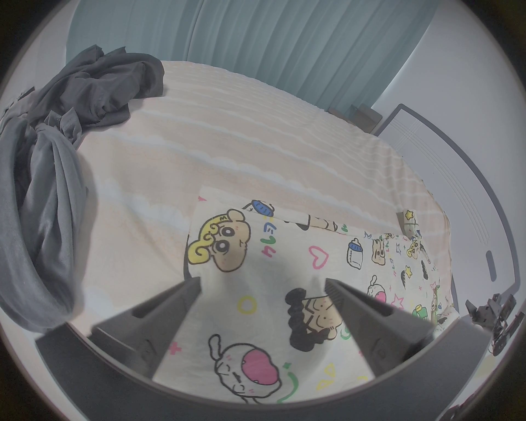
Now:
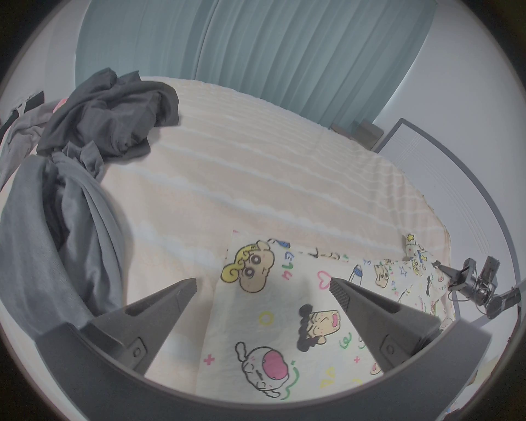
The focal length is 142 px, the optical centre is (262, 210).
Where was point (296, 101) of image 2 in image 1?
[292, 83]
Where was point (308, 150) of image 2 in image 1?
[302, 123]
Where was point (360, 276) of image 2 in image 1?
[359, 252]
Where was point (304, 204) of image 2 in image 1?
[295, 169]
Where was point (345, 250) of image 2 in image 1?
[343, 219]
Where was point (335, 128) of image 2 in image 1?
[332, 112]
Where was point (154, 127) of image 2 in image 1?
[137, 98]
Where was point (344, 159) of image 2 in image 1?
[341, 138]
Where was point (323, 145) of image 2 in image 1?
[319, 123]
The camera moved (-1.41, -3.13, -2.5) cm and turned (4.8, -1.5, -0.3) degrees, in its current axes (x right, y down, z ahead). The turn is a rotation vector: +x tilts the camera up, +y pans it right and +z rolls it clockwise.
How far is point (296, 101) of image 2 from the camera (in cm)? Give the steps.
In image 1: (292, 83)
Lens distortion: too large to triangulate
Depth by eye ≈ 103.5 cm
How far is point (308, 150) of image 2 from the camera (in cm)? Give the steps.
In image 1: (302, 123)
Lens distortion: too large to triangulate
Depth by eye ≈ 39.5 cm
